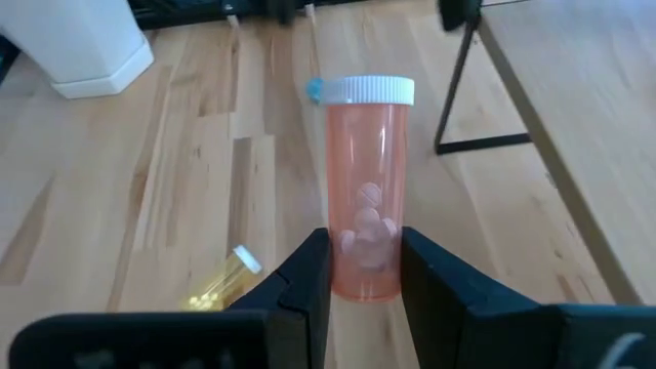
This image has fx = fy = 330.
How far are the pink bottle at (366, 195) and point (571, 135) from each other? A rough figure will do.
12 cm
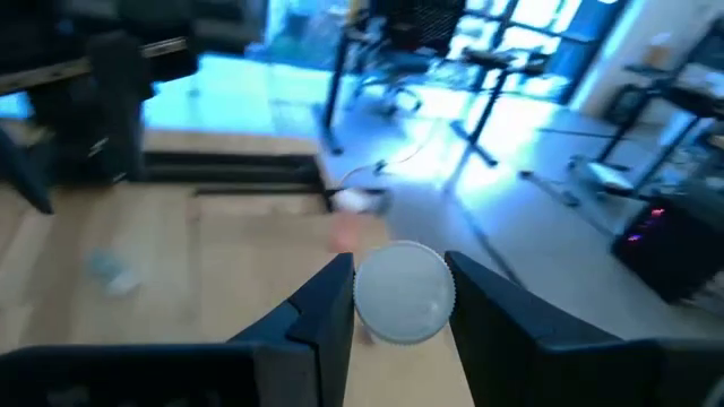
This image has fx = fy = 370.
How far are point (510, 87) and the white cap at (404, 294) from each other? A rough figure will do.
499 cm
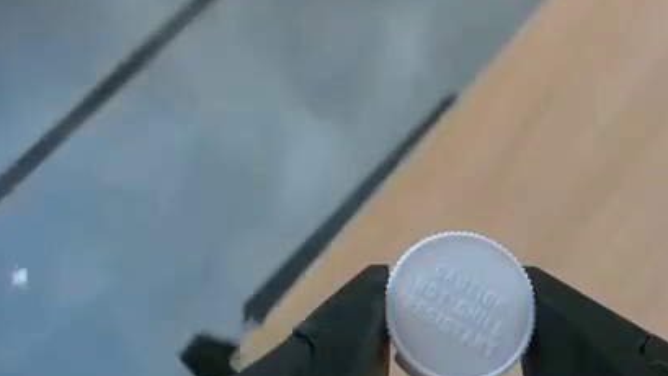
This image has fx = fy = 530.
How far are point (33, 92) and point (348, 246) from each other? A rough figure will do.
182 cm
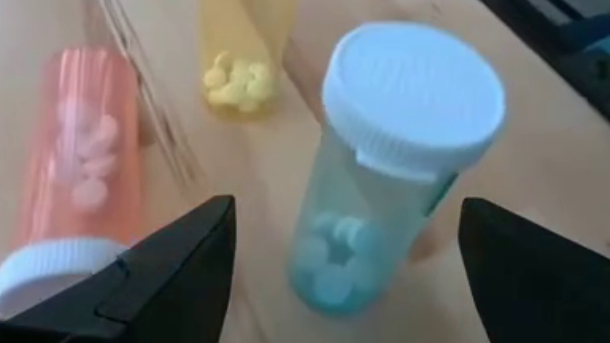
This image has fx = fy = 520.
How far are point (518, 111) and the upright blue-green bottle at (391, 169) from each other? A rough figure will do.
11 cm
